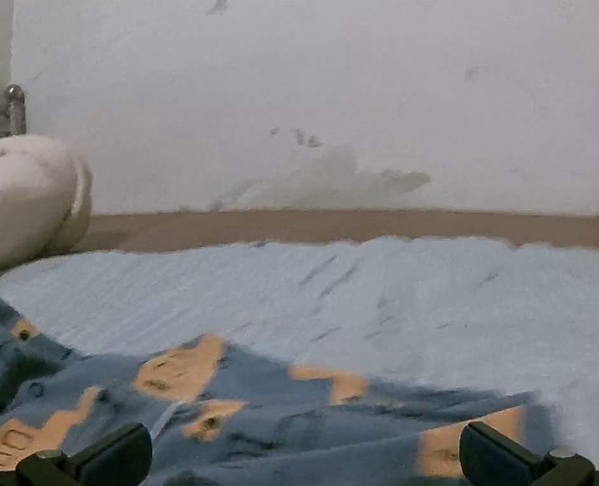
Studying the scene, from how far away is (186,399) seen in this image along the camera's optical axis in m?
0.246

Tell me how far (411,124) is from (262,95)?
0.467 meters

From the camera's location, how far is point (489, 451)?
0.107m

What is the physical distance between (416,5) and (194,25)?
0.718m

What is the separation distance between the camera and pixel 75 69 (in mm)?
1619

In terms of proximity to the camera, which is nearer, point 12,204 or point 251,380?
point 251,380

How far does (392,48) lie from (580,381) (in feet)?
4.225

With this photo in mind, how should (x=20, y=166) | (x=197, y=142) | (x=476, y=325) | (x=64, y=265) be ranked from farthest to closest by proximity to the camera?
(x=197, y=142), (x=20, y=166), (x=64, y=265), (x=476, y=325)

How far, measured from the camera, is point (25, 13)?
1628mm

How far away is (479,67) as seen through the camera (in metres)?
1.283

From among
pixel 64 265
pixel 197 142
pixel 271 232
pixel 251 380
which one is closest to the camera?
pixel 251 380

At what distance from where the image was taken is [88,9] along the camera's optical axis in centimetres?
155.4

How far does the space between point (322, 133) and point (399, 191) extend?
0.295m

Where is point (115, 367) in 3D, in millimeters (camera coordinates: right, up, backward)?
(-112, -73, -267)

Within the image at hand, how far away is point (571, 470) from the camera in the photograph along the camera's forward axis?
74 mm

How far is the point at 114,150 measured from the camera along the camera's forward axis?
5.379ft

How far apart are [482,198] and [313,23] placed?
745 millimetres

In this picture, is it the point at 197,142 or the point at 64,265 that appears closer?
the point at 64,265

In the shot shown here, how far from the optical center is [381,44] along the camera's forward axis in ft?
4.412

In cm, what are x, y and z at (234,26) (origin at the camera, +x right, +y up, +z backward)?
(-21.1, 71.6, -144.3)

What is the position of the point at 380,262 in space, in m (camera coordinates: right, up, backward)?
(0.091, -0.021, -0.537)

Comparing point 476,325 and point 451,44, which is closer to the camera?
point 476,325

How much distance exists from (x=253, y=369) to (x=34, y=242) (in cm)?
70.4
